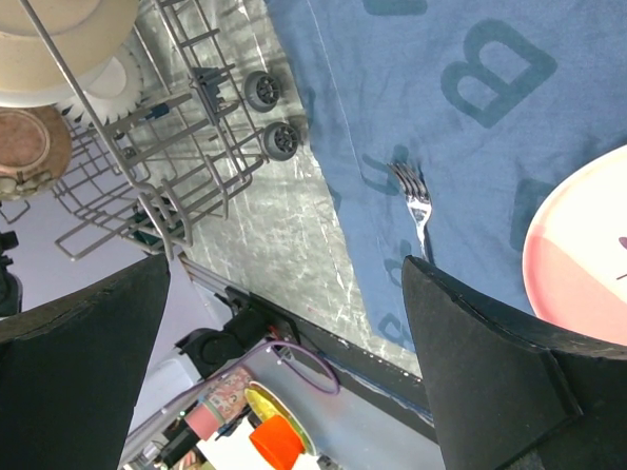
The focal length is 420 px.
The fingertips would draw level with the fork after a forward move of 13.2 cm.
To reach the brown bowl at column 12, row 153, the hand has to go left.
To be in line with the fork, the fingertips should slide 9.5 cm right.
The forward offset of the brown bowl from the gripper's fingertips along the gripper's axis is 24.0 cm.
